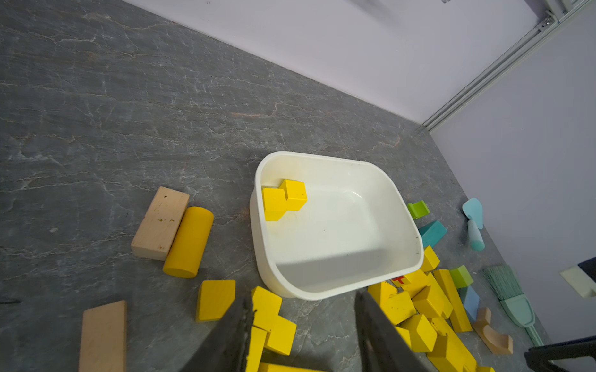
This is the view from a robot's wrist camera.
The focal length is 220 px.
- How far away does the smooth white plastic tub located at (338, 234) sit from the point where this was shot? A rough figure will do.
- 33 centimeters
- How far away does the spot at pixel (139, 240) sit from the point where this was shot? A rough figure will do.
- 19 centimeters
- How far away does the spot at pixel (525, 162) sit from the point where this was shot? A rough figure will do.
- 59 centimeters
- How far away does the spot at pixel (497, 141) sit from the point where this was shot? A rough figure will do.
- 64 centimeters
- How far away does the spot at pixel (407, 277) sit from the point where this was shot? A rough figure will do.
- 32 centimeters
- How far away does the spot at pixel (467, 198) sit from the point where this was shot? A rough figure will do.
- 65 centimeters
